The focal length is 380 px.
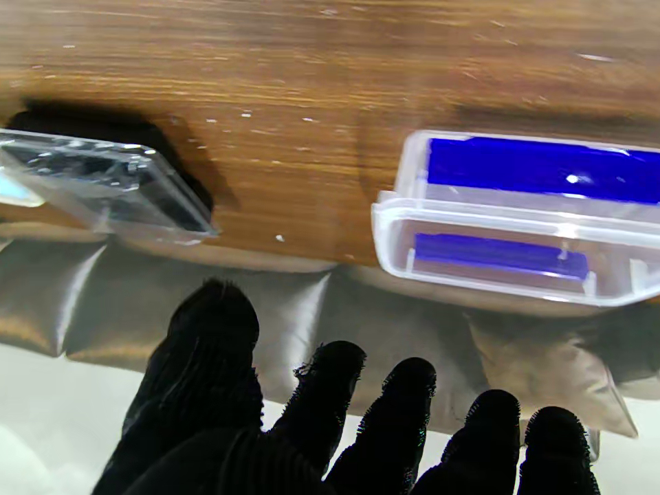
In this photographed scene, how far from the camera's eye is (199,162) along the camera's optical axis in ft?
1.196

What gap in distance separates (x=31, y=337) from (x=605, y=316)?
0.851 metres

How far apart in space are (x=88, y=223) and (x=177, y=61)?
281 mm

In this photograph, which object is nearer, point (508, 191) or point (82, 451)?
point (508, 191)

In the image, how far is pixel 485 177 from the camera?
217 millimetres

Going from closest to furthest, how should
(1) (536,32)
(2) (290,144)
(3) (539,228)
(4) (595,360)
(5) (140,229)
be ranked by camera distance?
1. (1) (536,32)
2. (3) (539,228)
3. (2) (290,144)
4. (5) (140,229)
5. (4) (595,360)

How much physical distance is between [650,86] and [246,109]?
238 millimetres

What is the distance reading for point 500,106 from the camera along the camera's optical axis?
216 mm

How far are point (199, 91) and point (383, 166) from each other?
143 millimetres

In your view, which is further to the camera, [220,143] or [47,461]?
[47,461]

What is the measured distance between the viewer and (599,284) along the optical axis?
0.966 feet

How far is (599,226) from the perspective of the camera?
0.195 metres

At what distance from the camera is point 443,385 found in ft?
1.643

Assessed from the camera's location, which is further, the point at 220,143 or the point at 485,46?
the point at 220,143

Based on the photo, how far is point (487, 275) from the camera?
1.040 feet

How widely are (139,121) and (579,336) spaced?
1.906 ft

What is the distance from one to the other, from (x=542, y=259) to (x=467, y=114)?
0.520 ft

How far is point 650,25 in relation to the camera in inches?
6.09

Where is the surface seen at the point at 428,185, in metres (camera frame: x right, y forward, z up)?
(0.060, 0.227, 0.037)

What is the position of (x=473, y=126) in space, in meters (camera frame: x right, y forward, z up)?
(0.091, 0.237, 0.077)

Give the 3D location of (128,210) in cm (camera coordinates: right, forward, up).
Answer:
(-19.2, 37.2, 3.5)

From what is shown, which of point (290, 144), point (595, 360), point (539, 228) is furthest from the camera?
point (595, 360)

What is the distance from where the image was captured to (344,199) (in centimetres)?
37.3
